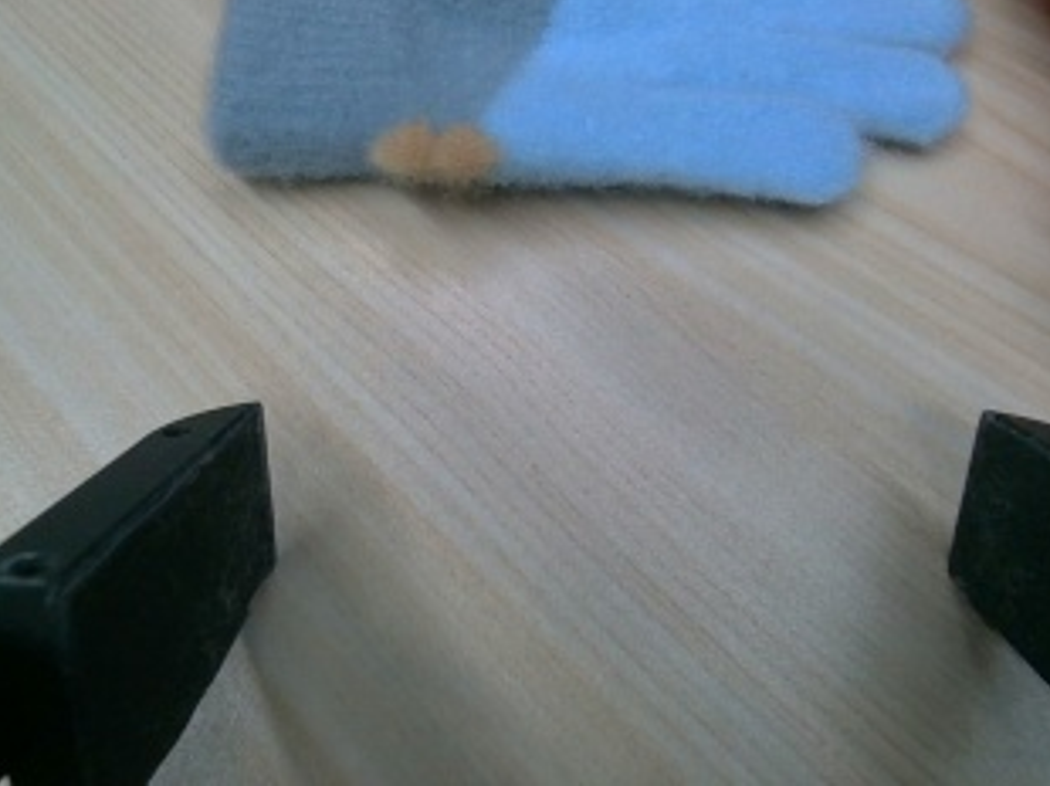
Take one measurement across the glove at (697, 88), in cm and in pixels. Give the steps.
Real size: about 12.8 cm
Opposite edges: (215, 88), (963, 88)
Size in pixels = 963 - 215 = 748 px
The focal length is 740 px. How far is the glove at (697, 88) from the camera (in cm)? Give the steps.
Depth = focal length * real size / size in pixels = 740 * 12.8 / 748 = 12.7 cm
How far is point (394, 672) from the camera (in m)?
0.091
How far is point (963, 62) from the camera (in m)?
0.143
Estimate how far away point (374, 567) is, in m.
0.097
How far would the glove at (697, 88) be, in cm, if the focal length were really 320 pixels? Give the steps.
Depth = focal length * real size / size in pixels = 320 * 12.8 / 748 = 5.5 cm
